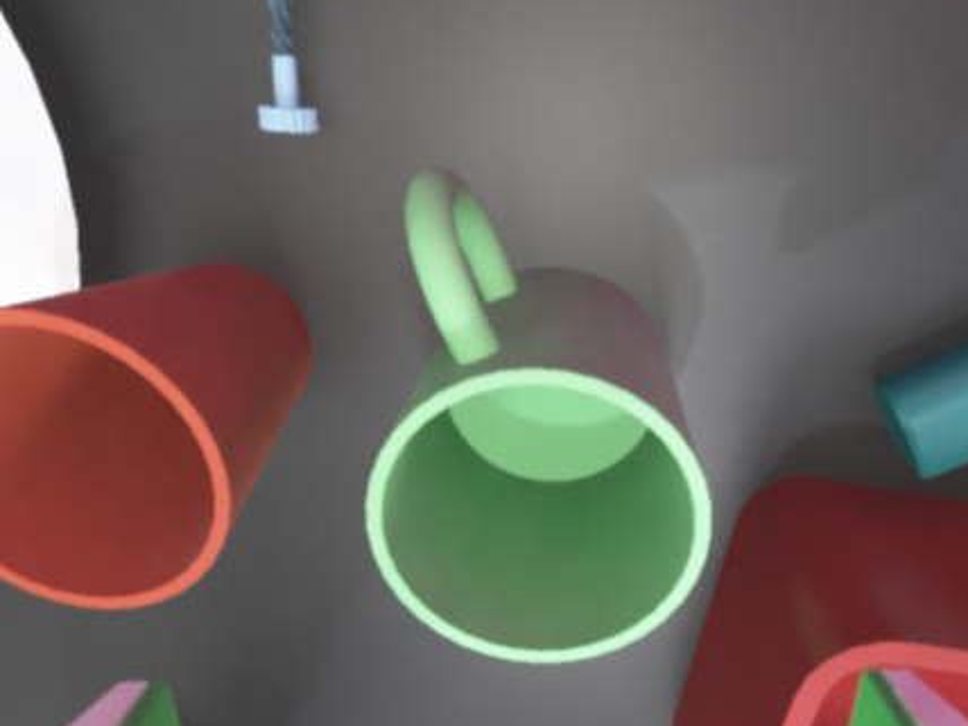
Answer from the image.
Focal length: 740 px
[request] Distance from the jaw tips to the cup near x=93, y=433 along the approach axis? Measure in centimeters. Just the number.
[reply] 10.9
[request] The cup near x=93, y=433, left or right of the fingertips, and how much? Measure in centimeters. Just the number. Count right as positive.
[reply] -11.6
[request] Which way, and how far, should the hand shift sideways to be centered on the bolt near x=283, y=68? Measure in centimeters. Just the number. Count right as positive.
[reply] -5.9
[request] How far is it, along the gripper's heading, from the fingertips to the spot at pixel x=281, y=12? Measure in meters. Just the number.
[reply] 0.133
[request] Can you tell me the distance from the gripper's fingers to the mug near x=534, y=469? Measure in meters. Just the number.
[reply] 0.142
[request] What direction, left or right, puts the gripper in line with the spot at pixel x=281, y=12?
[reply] left
